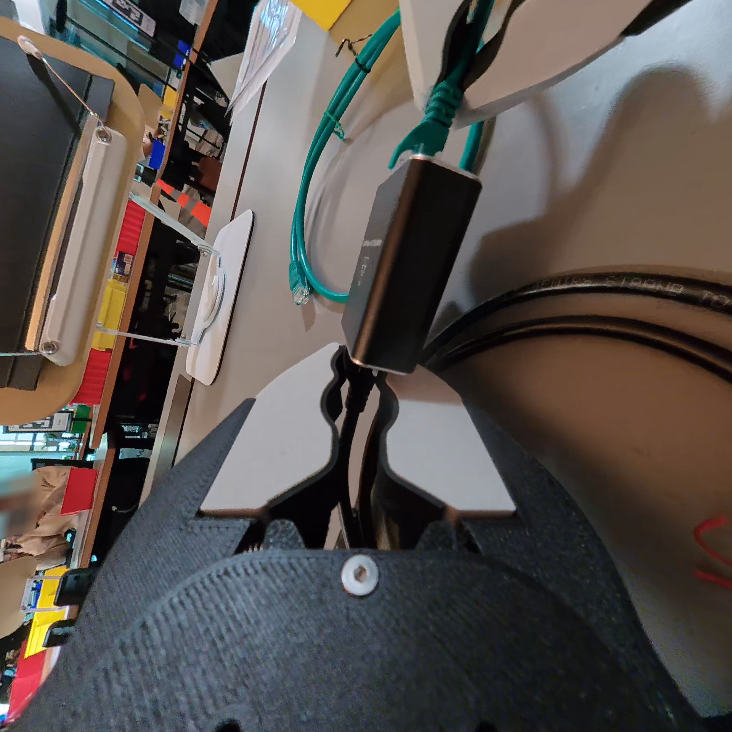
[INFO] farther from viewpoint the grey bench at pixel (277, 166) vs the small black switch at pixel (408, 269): the grey bench
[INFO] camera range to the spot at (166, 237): 148.0 centimeters
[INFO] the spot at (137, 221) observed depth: 142.9 centimeters
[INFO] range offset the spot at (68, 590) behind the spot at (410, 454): 36.5 centimeters
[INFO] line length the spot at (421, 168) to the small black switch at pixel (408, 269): 2.4 centimeters
